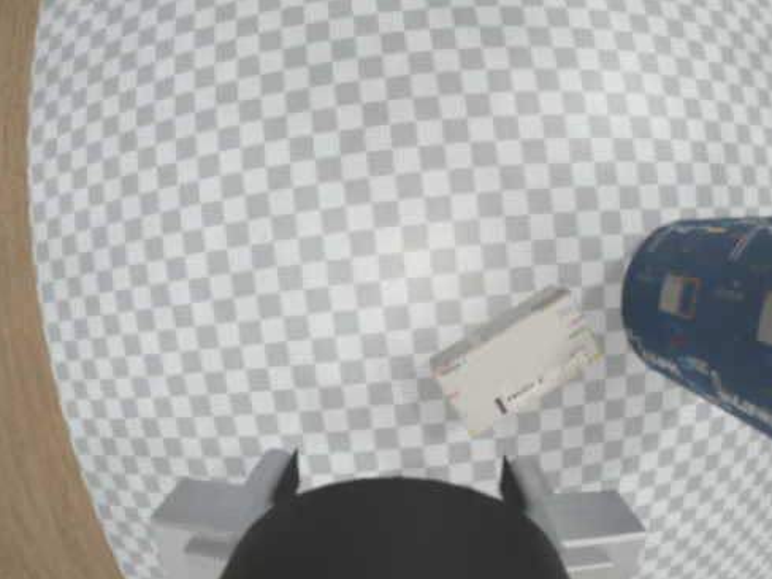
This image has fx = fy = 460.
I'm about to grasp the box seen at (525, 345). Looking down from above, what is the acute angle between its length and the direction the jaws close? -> approx. 33 deg
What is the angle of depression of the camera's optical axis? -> approx. 84 deg
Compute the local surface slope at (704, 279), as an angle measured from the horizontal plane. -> approx. 90 deg
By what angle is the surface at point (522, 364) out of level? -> approx. 0 deg
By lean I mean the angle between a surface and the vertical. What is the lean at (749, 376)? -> approx. 0 deg
